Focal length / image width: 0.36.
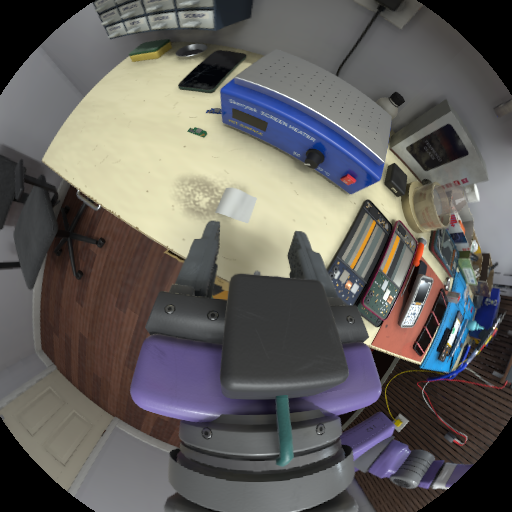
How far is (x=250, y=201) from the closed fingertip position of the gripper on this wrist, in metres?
0.087

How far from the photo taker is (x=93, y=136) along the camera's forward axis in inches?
7.48

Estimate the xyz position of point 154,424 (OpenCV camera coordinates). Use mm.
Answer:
(-861, 1430, 892)

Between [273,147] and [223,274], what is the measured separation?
19.0cm

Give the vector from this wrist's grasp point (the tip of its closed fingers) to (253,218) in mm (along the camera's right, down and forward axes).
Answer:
(-3, -33, 69)

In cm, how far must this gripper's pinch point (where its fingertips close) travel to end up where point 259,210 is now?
8.2

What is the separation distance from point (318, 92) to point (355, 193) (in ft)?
0.525

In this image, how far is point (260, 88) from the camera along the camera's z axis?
0.464 ft

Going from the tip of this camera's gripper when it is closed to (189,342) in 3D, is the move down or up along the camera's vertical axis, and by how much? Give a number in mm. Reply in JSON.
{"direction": "down", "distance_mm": 45}

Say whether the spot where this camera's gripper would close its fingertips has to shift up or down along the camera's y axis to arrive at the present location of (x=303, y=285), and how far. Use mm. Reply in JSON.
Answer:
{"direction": "down", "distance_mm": 24}

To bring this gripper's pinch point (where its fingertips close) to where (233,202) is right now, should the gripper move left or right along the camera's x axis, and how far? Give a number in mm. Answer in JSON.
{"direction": "left", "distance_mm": 27}

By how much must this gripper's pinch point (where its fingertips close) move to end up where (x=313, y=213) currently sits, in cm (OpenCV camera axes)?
(7.9, -4.3, 7.8)

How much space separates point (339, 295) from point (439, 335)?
0.421 m

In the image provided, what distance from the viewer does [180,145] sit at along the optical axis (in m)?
0.213

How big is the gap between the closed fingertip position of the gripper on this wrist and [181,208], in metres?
0.121

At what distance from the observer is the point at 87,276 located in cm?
84.6

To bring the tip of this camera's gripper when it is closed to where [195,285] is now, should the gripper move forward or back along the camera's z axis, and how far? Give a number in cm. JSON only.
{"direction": "back", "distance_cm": 6.8}

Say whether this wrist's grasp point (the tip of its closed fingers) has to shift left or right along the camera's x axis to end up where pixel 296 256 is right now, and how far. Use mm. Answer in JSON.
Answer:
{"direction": "right", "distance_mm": 32}

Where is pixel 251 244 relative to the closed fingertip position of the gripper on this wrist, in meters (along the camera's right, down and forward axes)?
(-0.006, 0.000, 0.069)

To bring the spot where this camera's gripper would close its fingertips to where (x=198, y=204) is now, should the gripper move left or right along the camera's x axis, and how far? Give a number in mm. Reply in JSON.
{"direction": "left", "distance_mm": 73}
